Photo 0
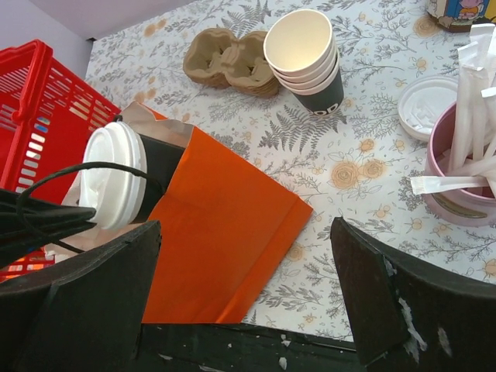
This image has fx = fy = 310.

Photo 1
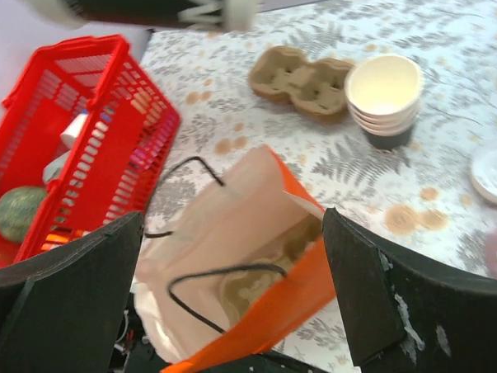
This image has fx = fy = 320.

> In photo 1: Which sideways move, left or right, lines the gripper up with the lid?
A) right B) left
A) right
